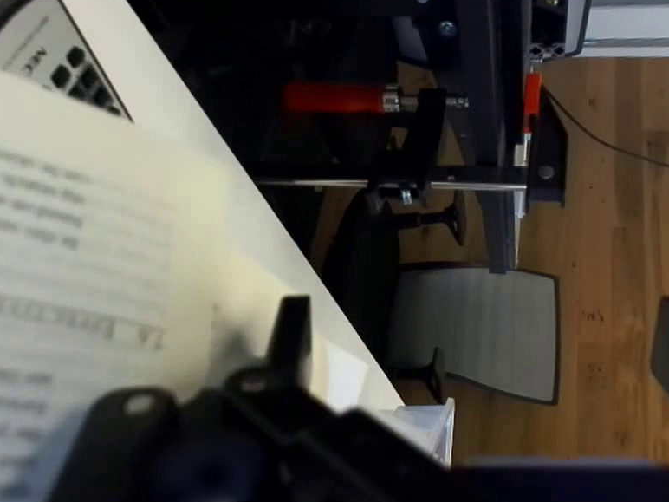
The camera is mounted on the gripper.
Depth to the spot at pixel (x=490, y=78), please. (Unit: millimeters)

347 mm

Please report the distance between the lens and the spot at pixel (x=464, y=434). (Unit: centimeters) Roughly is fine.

191 cm

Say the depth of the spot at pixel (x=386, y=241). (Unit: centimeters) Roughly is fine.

185 cm

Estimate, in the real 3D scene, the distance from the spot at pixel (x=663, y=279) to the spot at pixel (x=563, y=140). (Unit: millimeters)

1883 mm

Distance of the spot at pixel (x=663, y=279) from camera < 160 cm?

no

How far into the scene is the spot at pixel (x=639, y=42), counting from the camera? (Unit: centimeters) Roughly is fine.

258 cm

